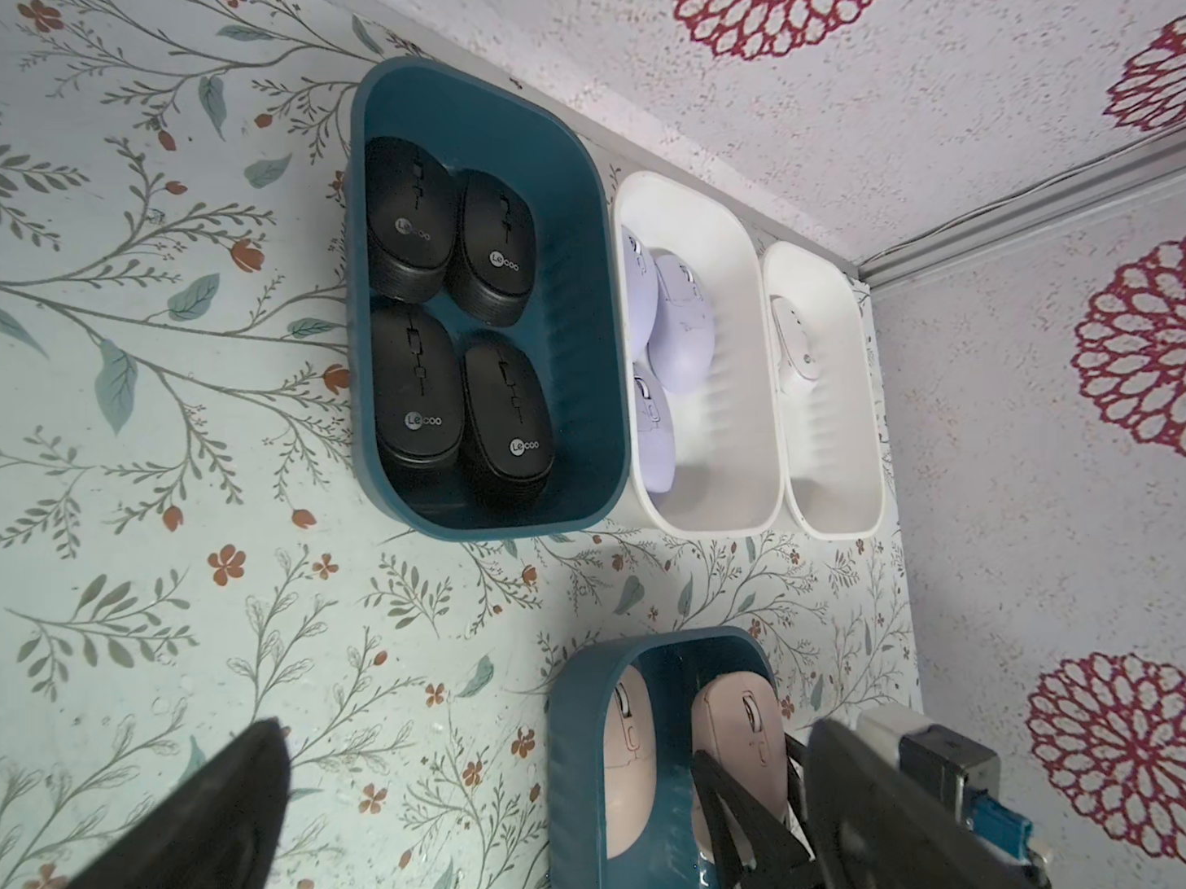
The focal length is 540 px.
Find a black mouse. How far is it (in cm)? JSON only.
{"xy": [409, 186], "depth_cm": 32.4}
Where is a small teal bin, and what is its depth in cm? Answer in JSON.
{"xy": [421, 102], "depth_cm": 31.4}
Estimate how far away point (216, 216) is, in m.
0.29
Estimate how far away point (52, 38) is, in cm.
26.0
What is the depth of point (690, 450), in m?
0.46
